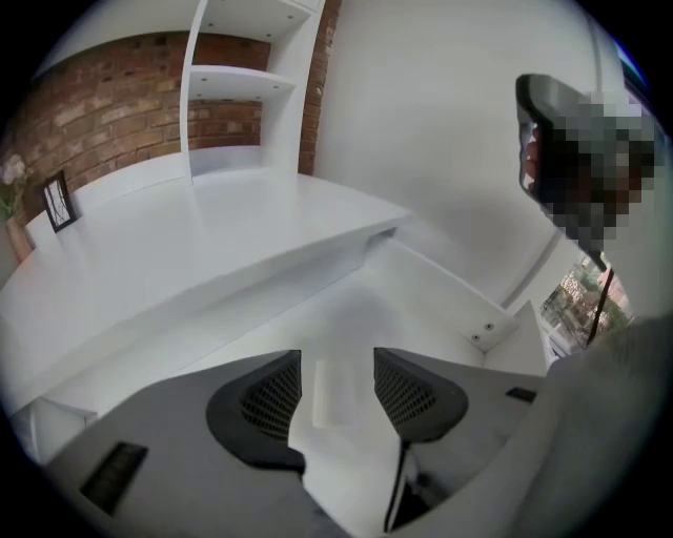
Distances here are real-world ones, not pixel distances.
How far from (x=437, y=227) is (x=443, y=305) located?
1.344 feet

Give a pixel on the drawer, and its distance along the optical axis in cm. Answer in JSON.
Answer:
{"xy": [421, 278], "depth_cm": 24.1}

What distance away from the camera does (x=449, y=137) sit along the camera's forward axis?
361mm

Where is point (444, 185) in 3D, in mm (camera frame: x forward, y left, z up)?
(444, -360, 284)

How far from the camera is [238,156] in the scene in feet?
1.481

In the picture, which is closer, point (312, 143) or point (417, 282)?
point (417, 282)

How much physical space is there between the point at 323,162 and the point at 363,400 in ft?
3.066

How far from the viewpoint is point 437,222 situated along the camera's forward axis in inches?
20.08

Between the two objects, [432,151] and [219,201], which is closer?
[219,201]

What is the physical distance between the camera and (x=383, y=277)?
0.968 ft

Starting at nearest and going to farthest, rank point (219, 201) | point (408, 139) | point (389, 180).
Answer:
point (219, 201)
point (408, 139)
point (389, 180)

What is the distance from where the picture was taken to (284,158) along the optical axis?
42.1cm

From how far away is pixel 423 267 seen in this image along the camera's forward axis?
0.760 ft

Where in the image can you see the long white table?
(190,253)

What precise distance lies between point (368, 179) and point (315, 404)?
740 mm

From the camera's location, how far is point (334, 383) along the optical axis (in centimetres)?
15.3

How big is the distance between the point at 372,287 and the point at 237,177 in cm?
39.9

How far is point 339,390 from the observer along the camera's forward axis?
0.147 metres

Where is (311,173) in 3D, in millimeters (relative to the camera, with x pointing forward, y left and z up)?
(826, 152, 546)
